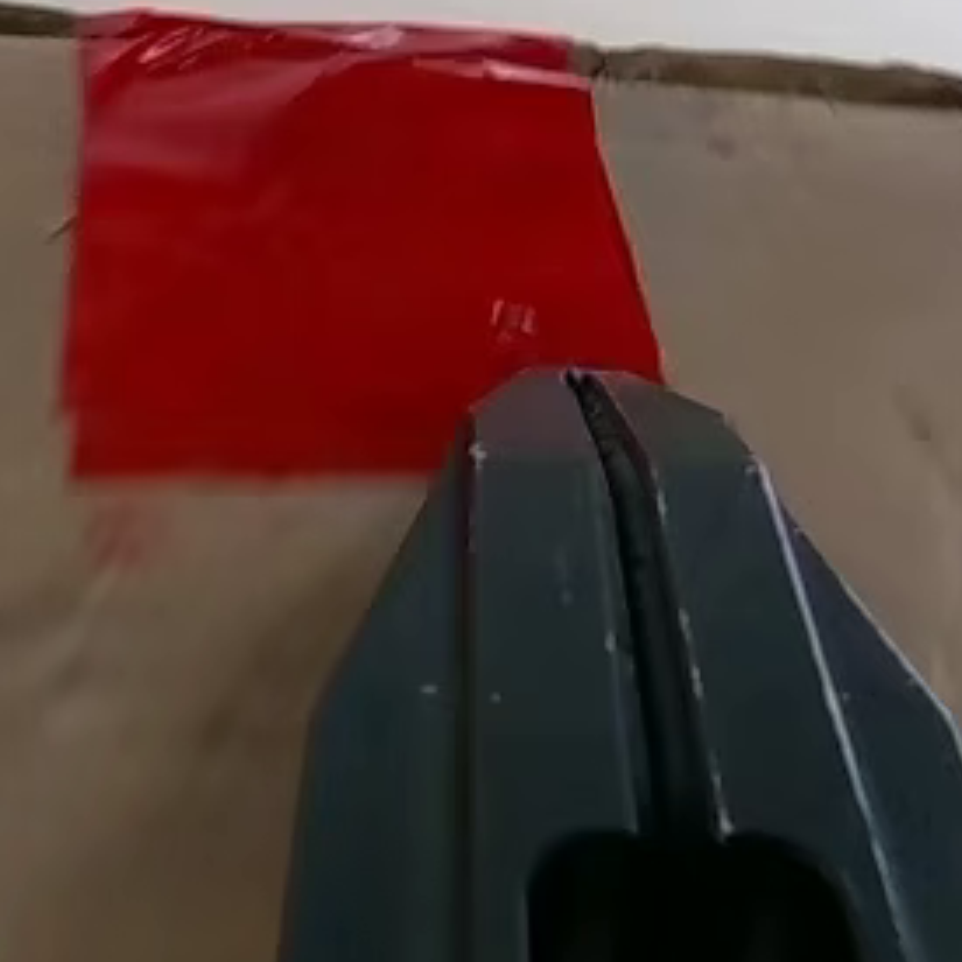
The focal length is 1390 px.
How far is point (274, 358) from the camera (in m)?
0.10
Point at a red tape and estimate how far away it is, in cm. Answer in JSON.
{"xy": [348, 225], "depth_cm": 11.1}
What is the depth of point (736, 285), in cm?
11.8
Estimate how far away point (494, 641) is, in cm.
6.7
